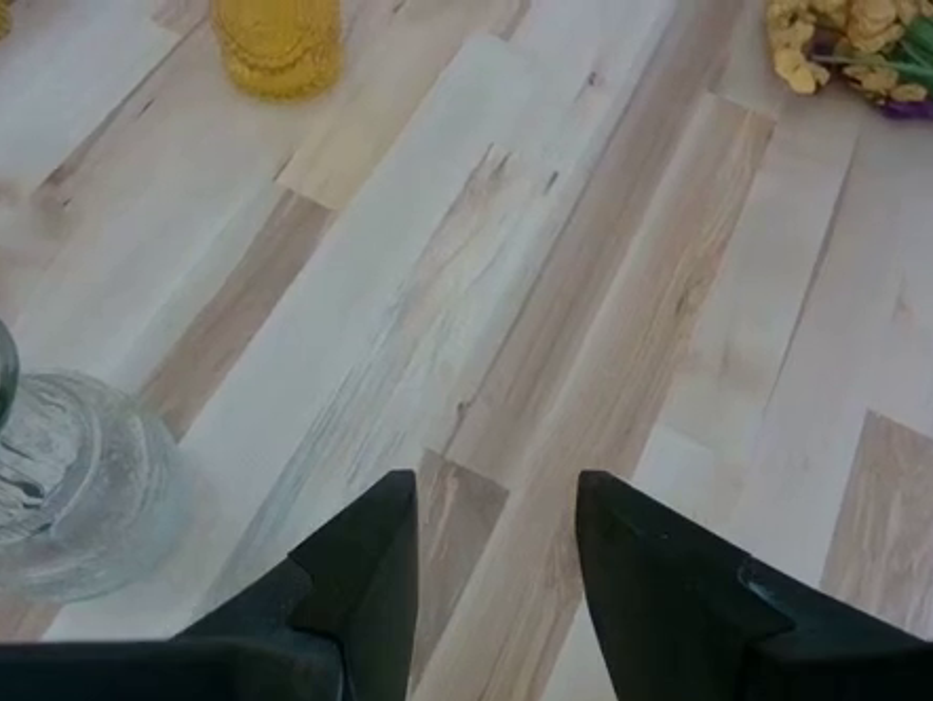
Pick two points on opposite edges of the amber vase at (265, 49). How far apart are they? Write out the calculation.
Real size ≈ 5.8 cm
Opposite edges: (222, 49), (340, 49)
Size in pixels = 340 - 222 = 118 px
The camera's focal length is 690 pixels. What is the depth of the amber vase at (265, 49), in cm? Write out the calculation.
Distance from the camera = focal length × real size / size in pixels = 690 × 5.8 / 118 = 33.9 cm
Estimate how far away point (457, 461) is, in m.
0.29
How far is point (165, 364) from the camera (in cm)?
29.9
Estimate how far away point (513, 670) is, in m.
0.26
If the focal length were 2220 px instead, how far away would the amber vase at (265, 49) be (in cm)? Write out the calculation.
Distance from the camera = focal length × real size / size in pixels = 2220 × 5.8 / 118 = 109.1 cm
